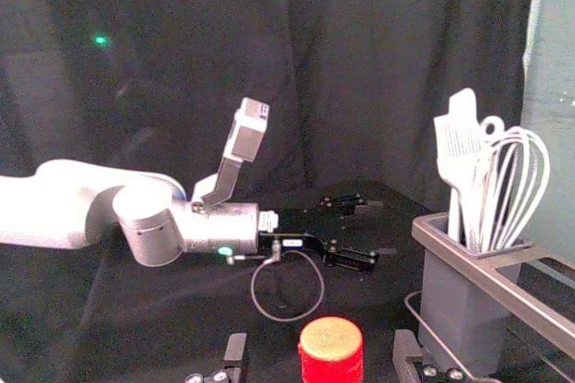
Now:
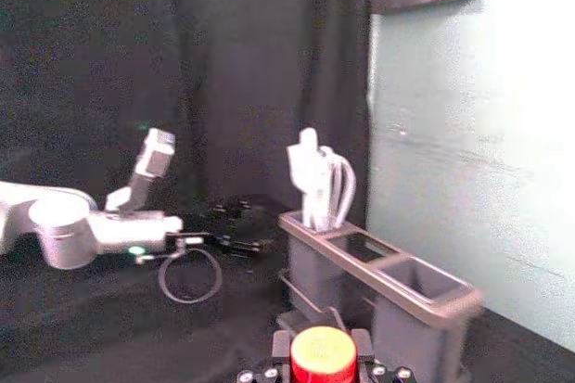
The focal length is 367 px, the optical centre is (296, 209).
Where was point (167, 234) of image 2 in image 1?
[260, 233]
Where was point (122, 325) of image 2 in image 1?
[206, 338]
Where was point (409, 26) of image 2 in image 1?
out of view
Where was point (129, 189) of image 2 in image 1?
[216, 177]
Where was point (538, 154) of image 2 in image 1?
out of view
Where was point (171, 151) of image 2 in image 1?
[264, 127]
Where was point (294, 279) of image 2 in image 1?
[426, 313]
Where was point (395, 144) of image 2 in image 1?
[561, 118]
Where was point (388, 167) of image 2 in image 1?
[546, 150]
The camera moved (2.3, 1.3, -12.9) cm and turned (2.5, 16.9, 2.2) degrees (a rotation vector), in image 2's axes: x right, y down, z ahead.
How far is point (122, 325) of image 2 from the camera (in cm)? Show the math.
Match in image 1: (206, 338)
Lens distortion: small
With the camera's turn undone = (206, 338) rotated by (-2.5, -16.9, -2.2) degrees = (82, 381)
Parallax in y = 381 - 325 = 56 px
Pixels from centre = 381 - 209 = 172 px
Depth = (focal length · move down - pixels from centre · move ahead) / parallax = (367 · 1.3 - 172 · (-12.9)) / 56 = (477.1 - (-2218.8)) / 56 = 2695.9 / 56 = 48.1 cm
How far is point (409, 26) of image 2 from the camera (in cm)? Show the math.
Match in image 1: out of view, so can't triangulate
Estimated depth ≈ 87.3 cm
